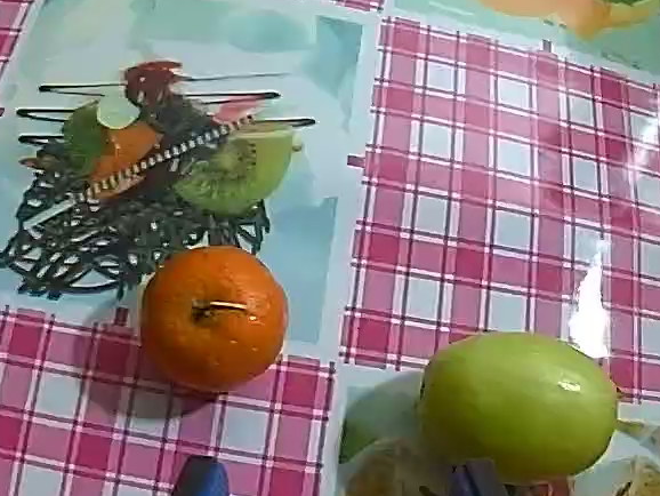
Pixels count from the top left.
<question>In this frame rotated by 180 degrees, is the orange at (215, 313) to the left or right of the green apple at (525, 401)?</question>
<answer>Right.</answer>
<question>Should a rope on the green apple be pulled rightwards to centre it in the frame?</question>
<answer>No.</answer>
